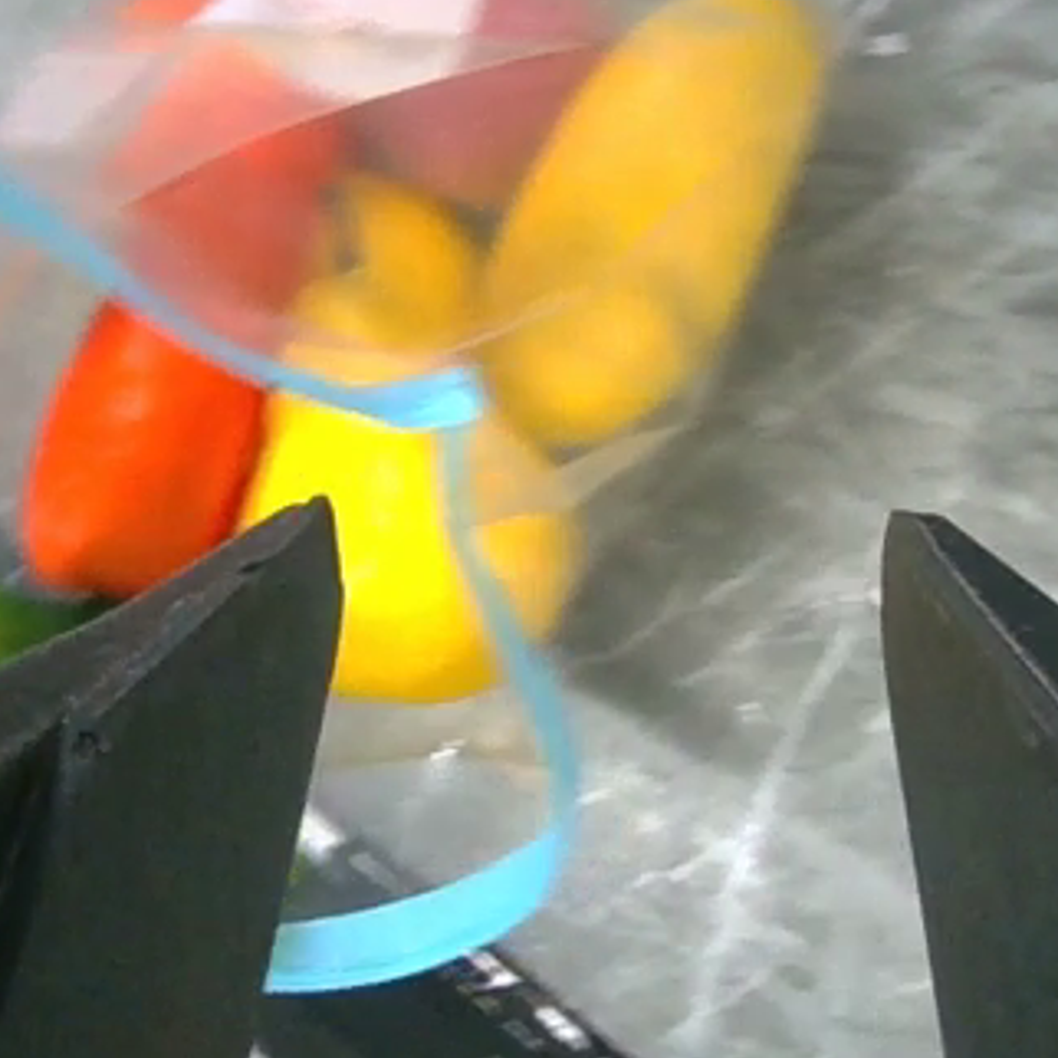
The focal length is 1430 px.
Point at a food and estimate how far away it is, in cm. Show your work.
Pixel: (645, 211)
Edge pixels: (538, 158), (758, 268)
Size in the image = sqrt((758 - 538)^2 + (268 - 158)^2) = 246 px
Actual size ≈ 5.7 cm
Distance from the camera = focal length * actual size / size in the image = 1430 * 5.7 / 246 = 33.1 cm
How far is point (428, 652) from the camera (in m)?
0.287
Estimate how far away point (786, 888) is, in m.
0.350
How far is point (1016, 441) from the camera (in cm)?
34.9
